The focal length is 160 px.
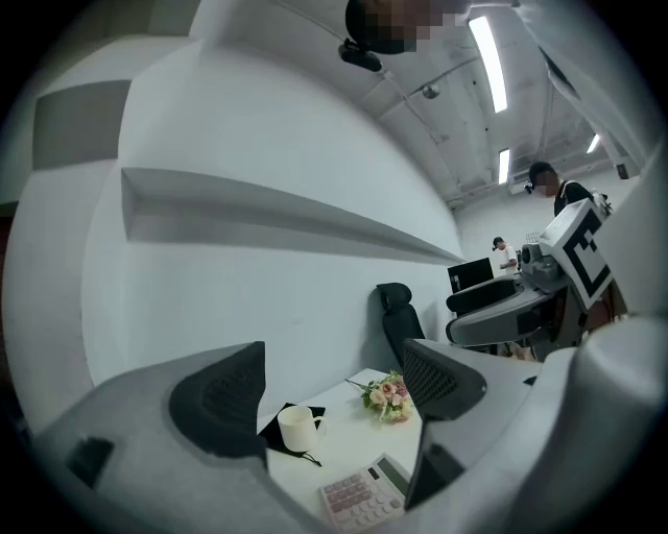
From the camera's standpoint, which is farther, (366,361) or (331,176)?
(366,361)

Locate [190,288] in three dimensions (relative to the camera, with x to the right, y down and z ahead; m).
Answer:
(-0.439, 0.075, 0.381)

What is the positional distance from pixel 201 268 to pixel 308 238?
44.2 cm

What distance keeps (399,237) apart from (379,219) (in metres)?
0.38

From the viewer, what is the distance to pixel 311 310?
635 mm

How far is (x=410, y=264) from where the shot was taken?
4.473ft

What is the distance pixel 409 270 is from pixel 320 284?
3.145 ft

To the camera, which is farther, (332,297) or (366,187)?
(366,187)

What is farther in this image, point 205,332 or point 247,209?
point 247,209

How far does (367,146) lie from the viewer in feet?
3.47

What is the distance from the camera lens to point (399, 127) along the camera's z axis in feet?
5.53

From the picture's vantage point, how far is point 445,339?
1.65 m

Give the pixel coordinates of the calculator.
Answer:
[365,495]

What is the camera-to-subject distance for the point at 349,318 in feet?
2.46

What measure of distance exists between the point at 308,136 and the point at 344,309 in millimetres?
869

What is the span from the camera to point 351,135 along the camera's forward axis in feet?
3.06

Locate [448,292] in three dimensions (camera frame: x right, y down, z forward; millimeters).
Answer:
(1791, 449, 2134)

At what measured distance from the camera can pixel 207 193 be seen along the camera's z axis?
1.318 feet
